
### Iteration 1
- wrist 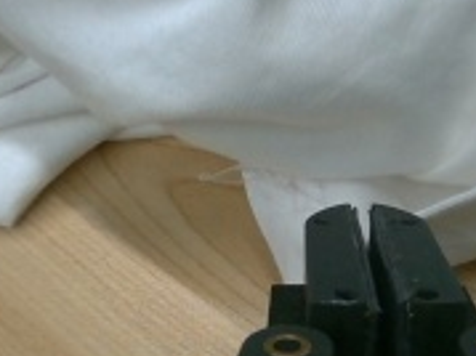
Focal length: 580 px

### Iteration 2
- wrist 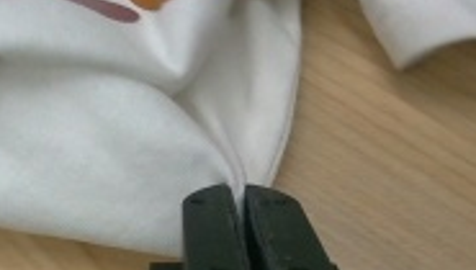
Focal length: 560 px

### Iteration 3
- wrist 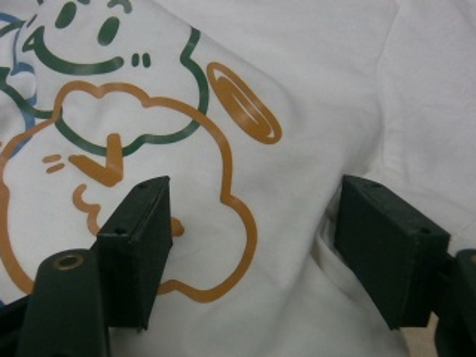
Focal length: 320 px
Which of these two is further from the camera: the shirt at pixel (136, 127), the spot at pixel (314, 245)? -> shirt at pixel (136, 127)
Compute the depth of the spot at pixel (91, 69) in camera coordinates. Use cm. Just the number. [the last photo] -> 14.3
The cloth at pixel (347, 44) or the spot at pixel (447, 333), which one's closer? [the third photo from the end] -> spot at pixel (447, 333)
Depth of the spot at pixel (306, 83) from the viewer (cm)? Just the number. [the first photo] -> 9.9
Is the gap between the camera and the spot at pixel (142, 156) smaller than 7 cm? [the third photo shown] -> Nope.
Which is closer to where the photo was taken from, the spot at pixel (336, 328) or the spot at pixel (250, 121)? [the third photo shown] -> spot at pixel (336, 328)
